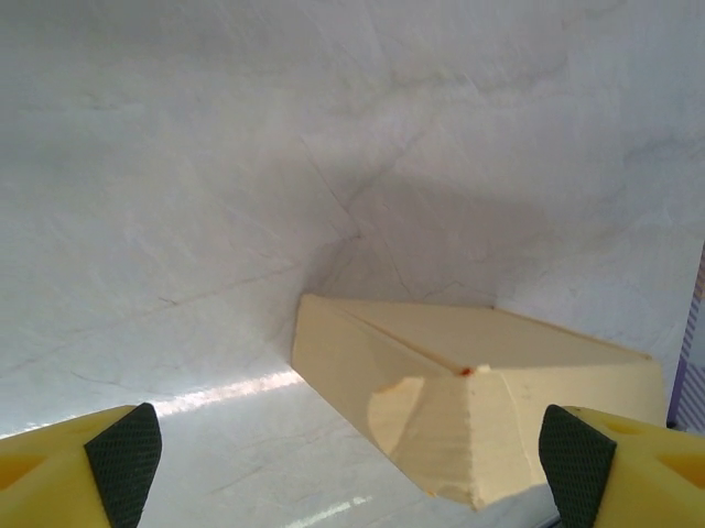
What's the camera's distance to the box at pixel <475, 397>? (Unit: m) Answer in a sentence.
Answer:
In camera coordinates, the box at pixel <475, 397> has a depth of 0.13 meters.
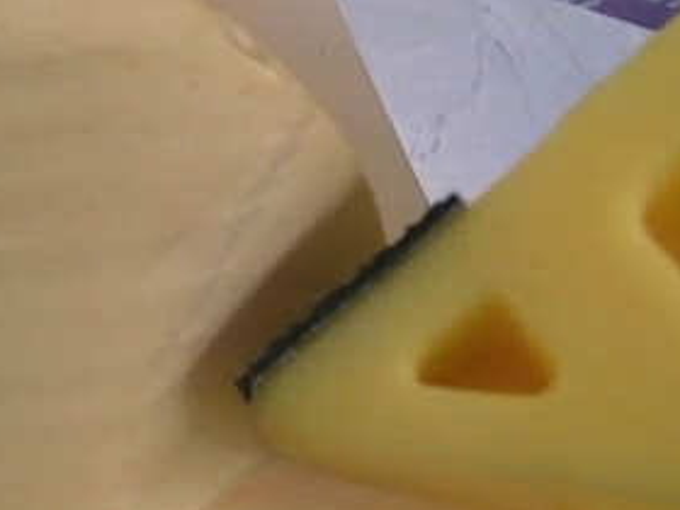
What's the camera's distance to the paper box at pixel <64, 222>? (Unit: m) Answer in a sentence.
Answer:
In camera coordinates, the paper box at pixel <64, 222> has a depth of 0.05 meters.
